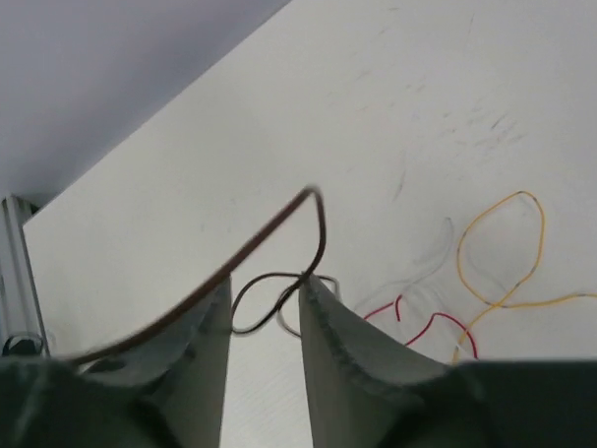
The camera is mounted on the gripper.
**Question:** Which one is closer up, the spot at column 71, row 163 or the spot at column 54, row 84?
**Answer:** The spot at column 54, row 84 is closest.

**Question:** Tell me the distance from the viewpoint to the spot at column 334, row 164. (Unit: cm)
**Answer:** 38.8 centimetres.

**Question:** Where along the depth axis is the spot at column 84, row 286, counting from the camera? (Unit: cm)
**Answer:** It's roughly 44.9 centimetres from the lens.

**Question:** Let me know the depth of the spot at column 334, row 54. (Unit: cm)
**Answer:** Around 43.0 centimetres.

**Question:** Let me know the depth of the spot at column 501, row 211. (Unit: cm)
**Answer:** I'd estimate 32.5 centimetres.

